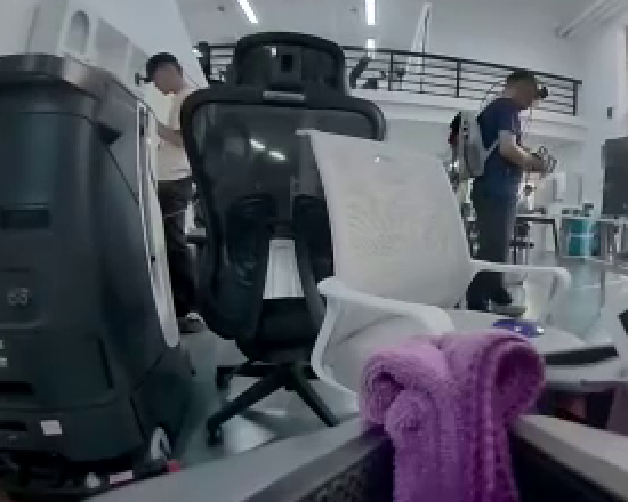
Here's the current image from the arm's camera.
(1) Report the depth value at point (487, 46). I need it in m. Round it. Just the number.
Solution: 5.0
(2) At what distance from the camera does point (448, 112) appear? I need it in m. Round it. Just the number.
Solution: 5.3
(3) Could you figure out which of point (213, 183) and point (519, 62) is farther away?
Solution: point (519, 62)
